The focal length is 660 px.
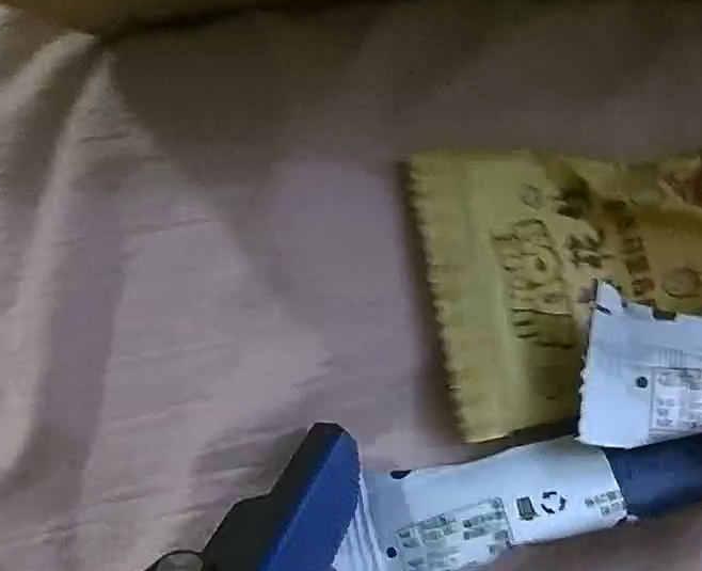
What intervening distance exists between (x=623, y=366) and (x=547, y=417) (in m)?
0.019

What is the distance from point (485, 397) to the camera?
0.387 ft

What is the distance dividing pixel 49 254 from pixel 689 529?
5.78 inches

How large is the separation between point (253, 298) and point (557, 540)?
0.076 metres

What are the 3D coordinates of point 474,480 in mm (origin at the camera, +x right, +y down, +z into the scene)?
(21, 35, 113)

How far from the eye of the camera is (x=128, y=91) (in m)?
0.138

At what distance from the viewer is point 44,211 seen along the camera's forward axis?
135 mm

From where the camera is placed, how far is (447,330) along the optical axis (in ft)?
0.401

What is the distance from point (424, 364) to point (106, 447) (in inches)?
2.70

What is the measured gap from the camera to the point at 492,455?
117 millimetres

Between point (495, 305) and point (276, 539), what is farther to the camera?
point (495, 305)

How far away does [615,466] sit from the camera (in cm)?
10.8

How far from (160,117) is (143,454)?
69mm

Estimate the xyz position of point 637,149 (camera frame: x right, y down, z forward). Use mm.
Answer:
(61, -30, 130)

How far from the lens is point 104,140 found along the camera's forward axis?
0.137 meters

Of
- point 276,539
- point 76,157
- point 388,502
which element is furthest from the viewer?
point 76,157

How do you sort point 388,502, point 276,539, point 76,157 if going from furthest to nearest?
point 76,157 → point 388,502 → point 276,539

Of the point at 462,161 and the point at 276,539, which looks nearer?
the point at 276,539

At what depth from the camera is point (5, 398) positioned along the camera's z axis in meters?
0.129

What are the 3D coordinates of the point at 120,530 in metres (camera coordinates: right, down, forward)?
(-0.051, 0.049, 0.124)

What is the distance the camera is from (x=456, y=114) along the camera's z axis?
0.436 ft
